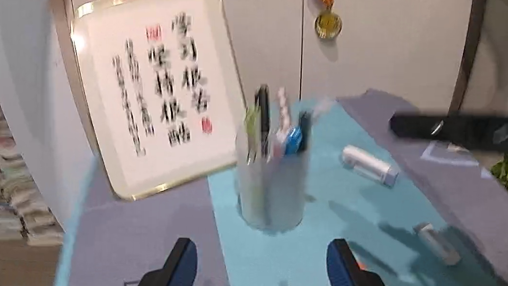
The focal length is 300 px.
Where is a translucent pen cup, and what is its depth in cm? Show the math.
Position in the image: (270, 183)
Opposite edges: (237, 178), (305, 183)
Span in pixels = sqrt((305 - 237)^2 + (183 - 178)^2) = 68 px
Real span: about 6.2 cm
Distance from the camera = focal length * real span / span in pixels = 300 * 6.2 / 68 = 27.4 cm
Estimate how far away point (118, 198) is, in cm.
33.1
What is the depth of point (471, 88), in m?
0.798
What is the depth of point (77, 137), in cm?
60.9
